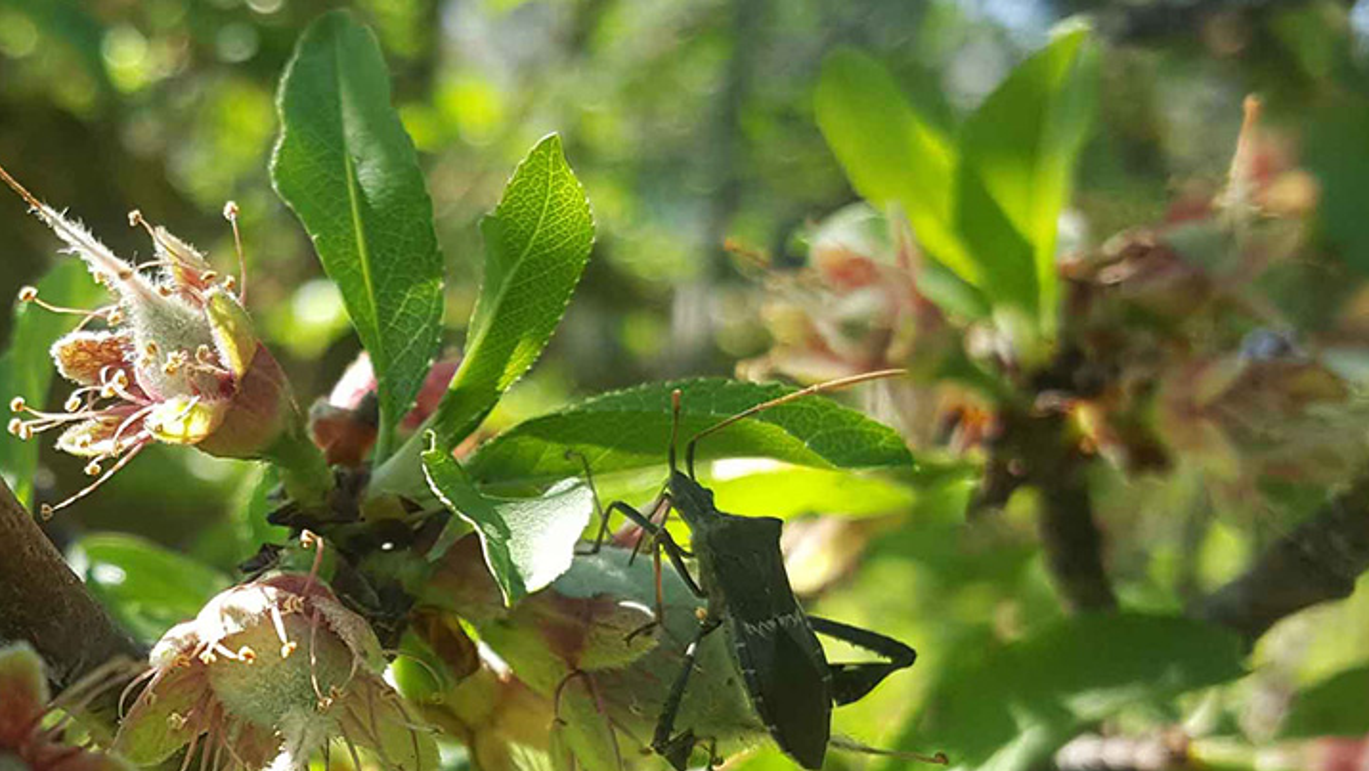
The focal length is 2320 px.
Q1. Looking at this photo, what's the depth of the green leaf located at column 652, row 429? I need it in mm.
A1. 129 millimeters

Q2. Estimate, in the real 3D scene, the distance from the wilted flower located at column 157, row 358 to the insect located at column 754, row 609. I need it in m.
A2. 0.036 meters

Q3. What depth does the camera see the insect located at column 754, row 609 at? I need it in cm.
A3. 12.8 centimeters

